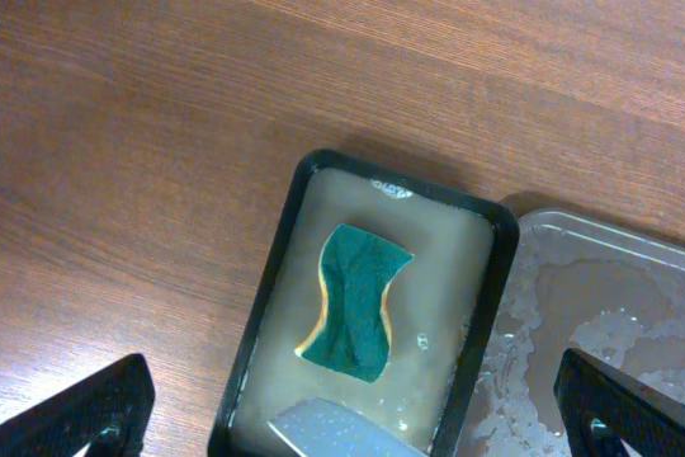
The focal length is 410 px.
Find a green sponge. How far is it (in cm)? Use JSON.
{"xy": [346, 344], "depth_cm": 32.7}
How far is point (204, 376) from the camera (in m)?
0.355
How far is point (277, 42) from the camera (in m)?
0.379
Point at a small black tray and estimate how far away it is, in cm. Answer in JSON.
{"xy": [324, 159], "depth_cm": 36.1}
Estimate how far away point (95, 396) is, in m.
0.076
